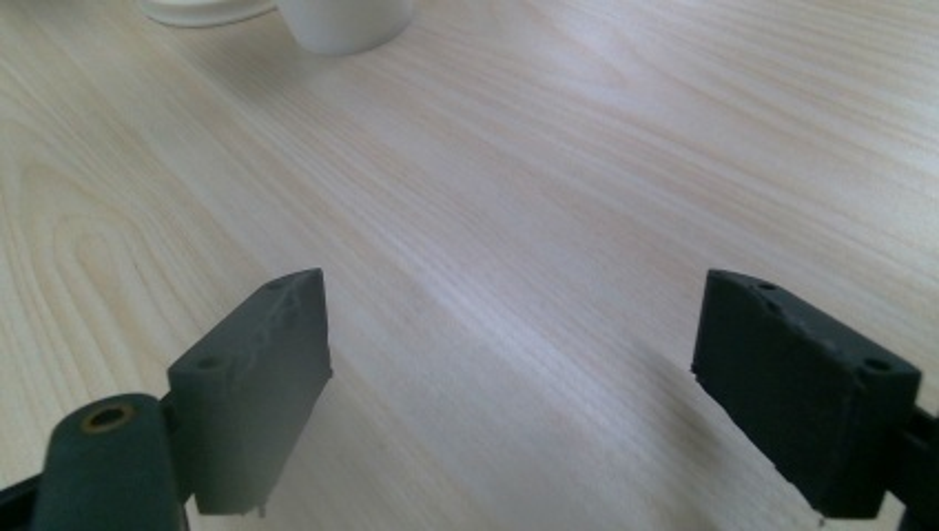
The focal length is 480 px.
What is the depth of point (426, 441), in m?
0.115
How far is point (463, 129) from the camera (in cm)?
16.9
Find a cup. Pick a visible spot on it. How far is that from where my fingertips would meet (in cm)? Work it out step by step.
Where the fingertips would meet: pixel (506, 293), depth ≈ 11.2 cm
Cup: pixel (337, 27), depth ≈ 18.8 cm
Forward = object depth − fingertip depth = 18.8 − 11.2 = 7.6 cm
Right of the fingertips ≈ -6.0 cm
Down from the fingertips ≈ -10.0 cm
Straight-line distance = √(forward² + right² + down²) = √(7.6² + (-6.0)² + (-10.0)²) = 13.9 cm
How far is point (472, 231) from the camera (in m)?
0.145
